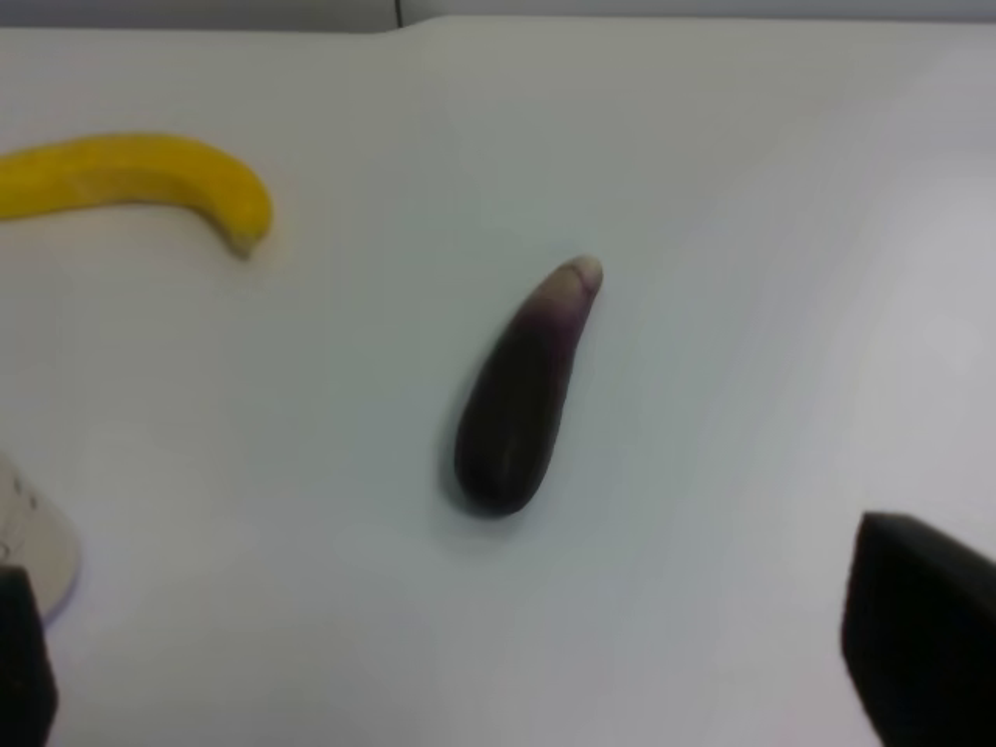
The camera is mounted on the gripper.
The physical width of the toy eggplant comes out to 40 millimetres.
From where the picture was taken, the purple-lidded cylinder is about 353 millimetres away.
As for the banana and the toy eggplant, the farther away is the banana.
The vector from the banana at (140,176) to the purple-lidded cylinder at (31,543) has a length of 230 millimetres.
